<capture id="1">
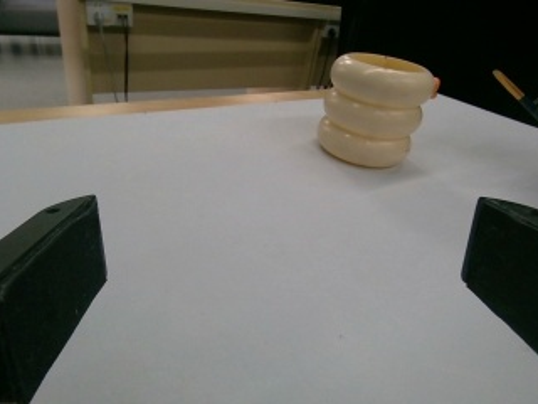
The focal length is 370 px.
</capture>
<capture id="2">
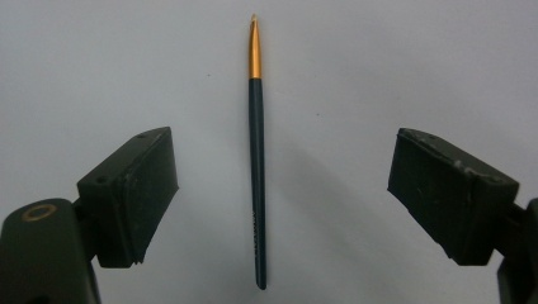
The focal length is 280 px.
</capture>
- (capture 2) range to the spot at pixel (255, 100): 15.1 cm
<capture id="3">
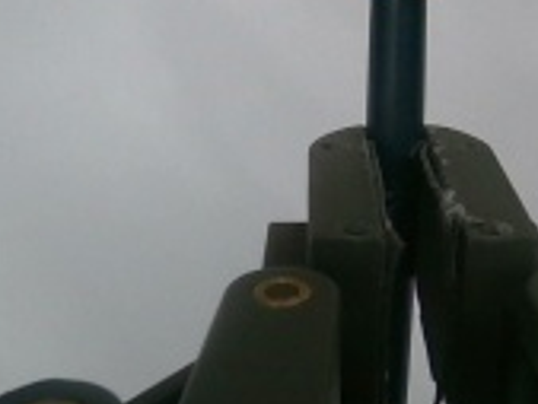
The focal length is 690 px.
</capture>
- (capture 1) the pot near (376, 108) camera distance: 35.5 cm
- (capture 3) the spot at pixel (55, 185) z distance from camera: 18.4 cm
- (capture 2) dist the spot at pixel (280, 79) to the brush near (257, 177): 5.8 cm
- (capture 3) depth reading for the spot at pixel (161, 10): 18.6 cm
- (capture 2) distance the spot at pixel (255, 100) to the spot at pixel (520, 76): 14.9 cm
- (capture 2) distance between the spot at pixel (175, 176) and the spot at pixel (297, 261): 7.9 cm
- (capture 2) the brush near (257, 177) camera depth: 14.6 cm
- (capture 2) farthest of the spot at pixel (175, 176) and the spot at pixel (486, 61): the spot at pixel (486, 61)
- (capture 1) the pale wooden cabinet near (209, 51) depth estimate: 159.4 cm
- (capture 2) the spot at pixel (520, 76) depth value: 15.4 cm
